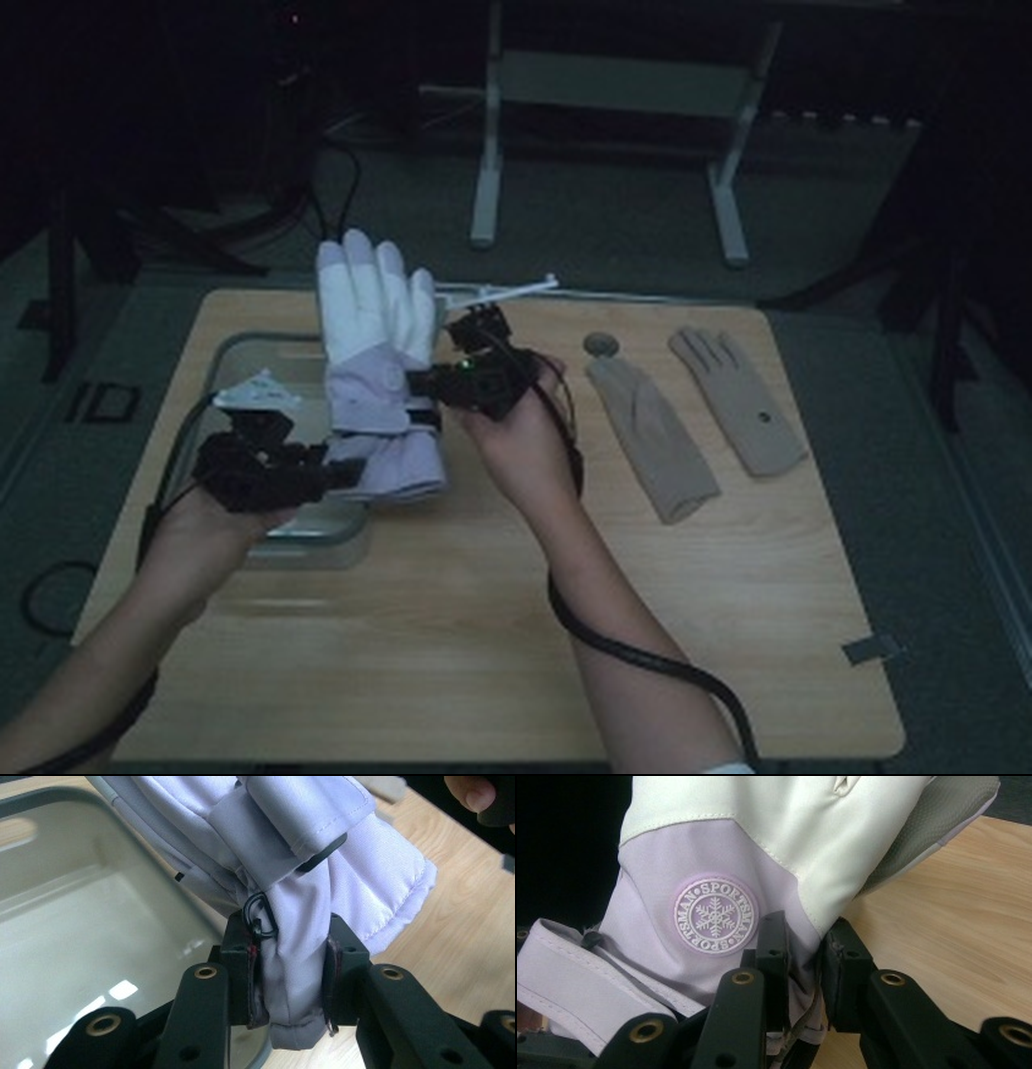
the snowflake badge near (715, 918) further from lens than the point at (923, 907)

no

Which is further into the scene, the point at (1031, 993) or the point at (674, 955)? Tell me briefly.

The point at (1031, 993) is further.

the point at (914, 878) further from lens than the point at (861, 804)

yes

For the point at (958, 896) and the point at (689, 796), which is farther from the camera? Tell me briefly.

It's the point at (958, 896).

